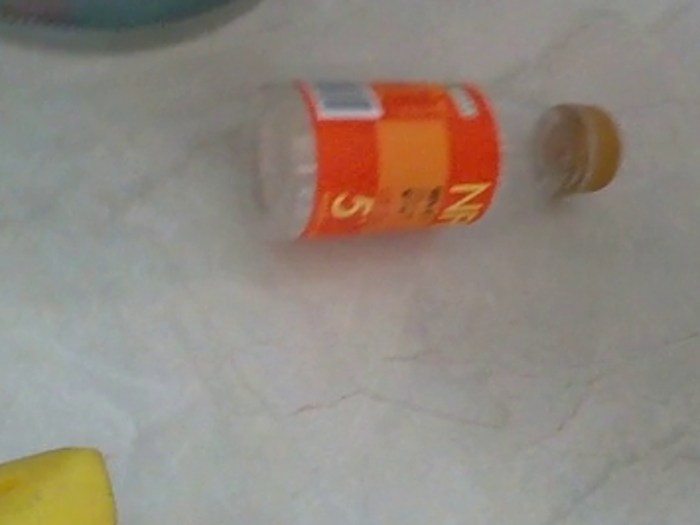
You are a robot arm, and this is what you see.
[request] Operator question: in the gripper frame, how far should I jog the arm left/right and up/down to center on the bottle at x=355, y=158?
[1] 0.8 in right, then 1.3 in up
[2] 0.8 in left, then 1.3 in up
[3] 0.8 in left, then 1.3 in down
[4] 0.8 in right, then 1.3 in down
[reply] [3] 0.8 in left, then 1.3 in down
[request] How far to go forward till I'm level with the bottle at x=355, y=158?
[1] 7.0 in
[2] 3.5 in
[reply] [1] 7.0 in
